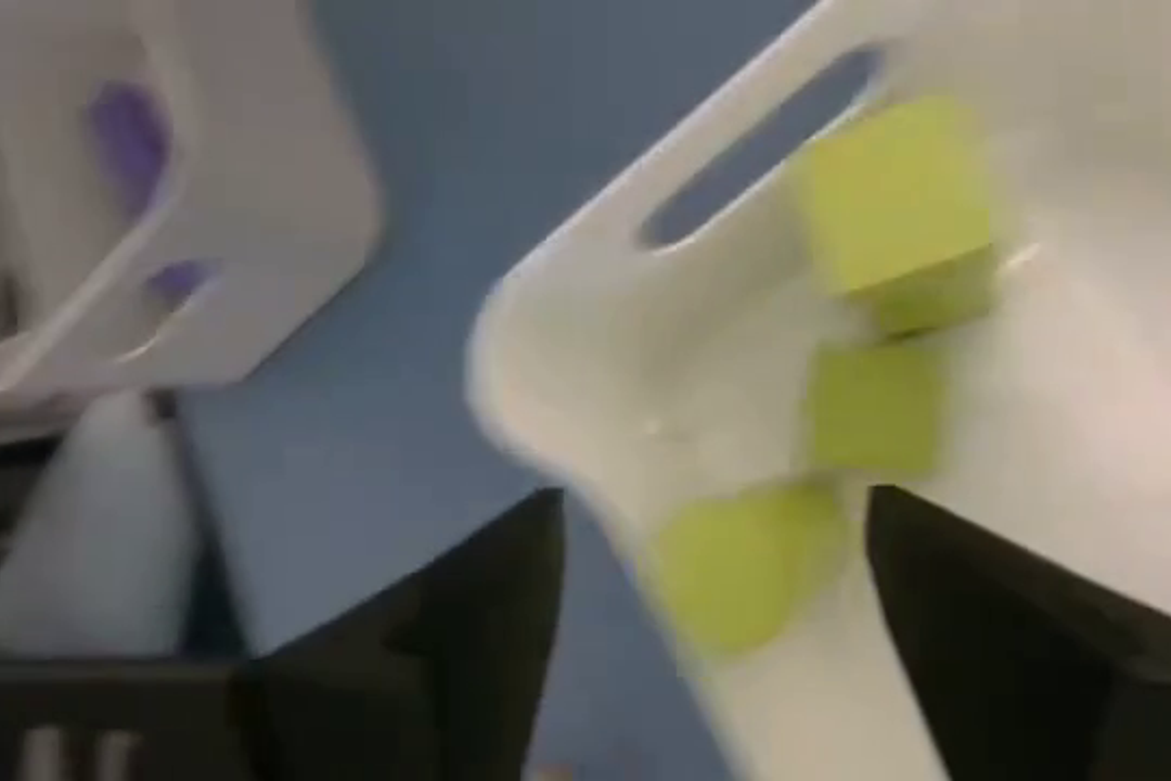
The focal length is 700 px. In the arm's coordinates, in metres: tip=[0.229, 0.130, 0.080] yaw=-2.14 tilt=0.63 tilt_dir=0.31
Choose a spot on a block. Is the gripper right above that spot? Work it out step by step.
Block: pixel (874, 387)
Spot straight below the gripper: (769, 495)
Gap right in the picture ~ 0.011 m
Gap up in the picture ~ 0.021 m
Picture right, in the arm's axes = (cos(yaw), sin(yaw)) = (cos(-2.14), sin(-2.14)) = (-0.539, -0.842)
Picture up, in the arm's axes = (-sin(yaw), cos(yaw)) = (0.842, -0.539)
Move = gap right * picture right + gap up * picture up = 0.011 * (-0.539, -0.842) + 0.021 * (0.842, -0.539) = (0.012, -0.021) m
Goal = tip + move = (0.229, 0.130) + (0.012, -0.021) = (0.241, 0.109) m
Length of the move = sqrt(0.012**2 + (-0.021)**2) = 0.024 m
Lined up (within 0.02 m)? 0.024 >= 0.02, so no
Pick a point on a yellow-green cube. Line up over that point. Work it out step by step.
Yellow-green cube: pixel (890, 181)
Spot straight below the gripper: (769, 495)
Gap right in the picture ~ 0.022 m
Gap up in the picture ~ 0.056 m
Picture right, in the arm's axes = (cos(yaw), sin(yaw)) = (cos(-2.14), sin(-2.14)) = (-0.539, -0.842)
Picture up, in the arm's axes = (-sin(yaw), cos(yaw)) = (0.842, -0.539)
Move = gap right * picture right + gap up * picture up = 0.022 * (-0.539, -0.842) + 0.056 * (0.842, -0.539) = (0.035, -0.049) m
Goal = tip + move = (0.229, 0.130) + (0.035, -0.049) = (0.264, 0.081) m
Length of the move = sqrt(0.035**2 + (-0.049)**2) = 0.060 m
Lined up before the move (within 0.02 m)? 0.060 >= 0.02, so no
